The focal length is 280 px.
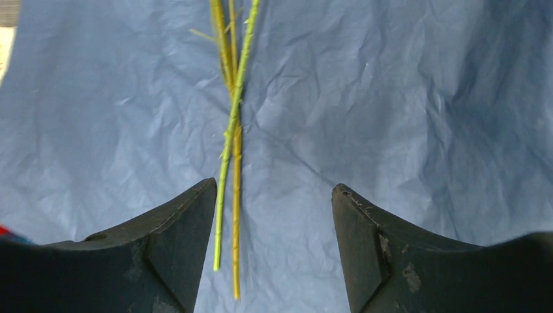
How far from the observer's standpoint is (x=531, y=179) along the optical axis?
115 mm

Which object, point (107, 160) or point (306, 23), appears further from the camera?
point (107, 160)

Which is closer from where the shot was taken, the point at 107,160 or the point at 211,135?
the point at 211,135

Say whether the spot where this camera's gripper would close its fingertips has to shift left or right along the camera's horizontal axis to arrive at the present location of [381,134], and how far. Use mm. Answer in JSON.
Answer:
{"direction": "right", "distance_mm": 65}

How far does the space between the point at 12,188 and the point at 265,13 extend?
1.079ft

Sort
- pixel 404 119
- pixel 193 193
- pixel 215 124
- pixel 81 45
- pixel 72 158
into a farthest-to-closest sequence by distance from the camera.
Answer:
pixel 72 158 > pixel 81 45 > pixel 215 124 > pixel 404 119 > pixel 193 193

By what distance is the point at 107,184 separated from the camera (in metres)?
0.276

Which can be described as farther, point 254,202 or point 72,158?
point 72,158

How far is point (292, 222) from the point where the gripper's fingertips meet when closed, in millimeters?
79

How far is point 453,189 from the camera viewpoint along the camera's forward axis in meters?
0.150

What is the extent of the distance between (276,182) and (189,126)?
0.088 m

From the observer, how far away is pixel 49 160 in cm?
28.9

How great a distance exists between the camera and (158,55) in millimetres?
233

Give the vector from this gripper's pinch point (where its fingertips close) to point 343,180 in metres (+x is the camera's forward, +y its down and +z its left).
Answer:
(0.042, -0.001, -0.048)

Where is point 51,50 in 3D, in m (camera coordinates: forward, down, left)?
(0.272, -0.104, 0.221)

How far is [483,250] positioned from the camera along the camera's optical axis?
0.042m

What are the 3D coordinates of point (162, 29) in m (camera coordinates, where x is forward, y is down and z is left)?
(0.226, -0.104, 0.093)

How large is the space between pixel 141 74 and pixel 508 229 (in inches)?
10.79

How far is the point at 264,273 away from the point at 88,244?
0.192m

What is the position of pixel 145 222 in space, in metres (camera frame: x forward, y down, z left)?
(0.090, 0.021, 0.042)

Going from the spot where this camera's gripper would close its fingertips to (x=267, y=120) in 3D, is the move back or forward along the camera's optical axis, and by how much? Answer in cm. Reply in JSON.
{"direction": "forward", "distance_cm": 5.9}

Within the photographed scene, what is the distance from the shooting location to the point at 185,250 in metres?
0.101

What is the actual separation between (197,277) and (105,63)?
228mm

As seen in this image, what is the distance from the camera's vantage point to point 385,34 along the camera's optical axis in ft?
0.507

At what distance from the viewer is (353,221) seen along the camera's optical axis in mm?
106

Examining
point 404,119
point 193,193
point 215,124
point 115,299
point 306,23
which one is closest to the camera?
point 115,299

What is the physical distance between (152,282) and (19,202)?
0.340 metres
